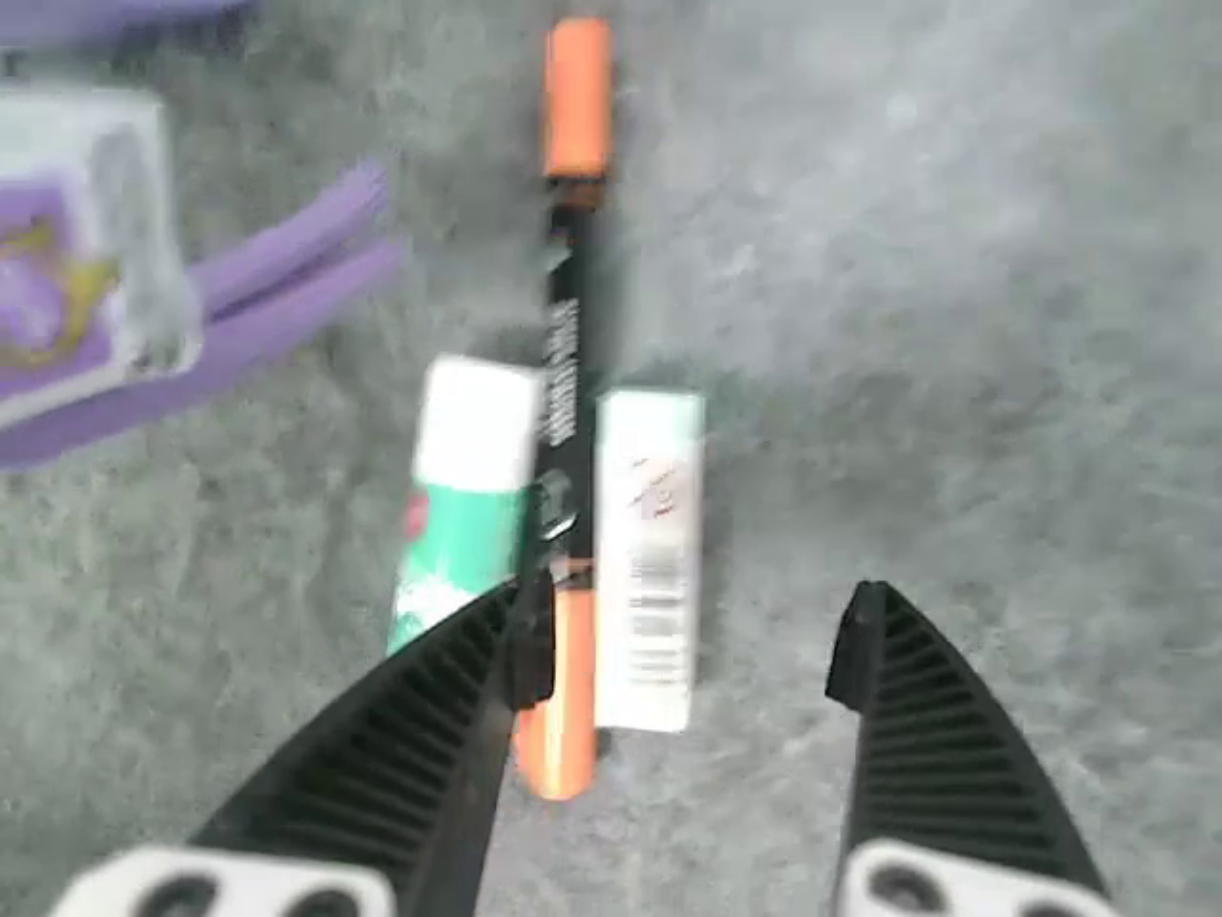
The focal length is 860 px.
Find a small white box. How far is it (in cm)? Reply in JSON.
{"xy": [652, 430], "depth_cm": 14.7}
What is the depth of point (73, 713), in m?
0.181
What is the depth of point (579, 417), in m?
0.159
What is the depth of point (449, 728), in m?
0.097
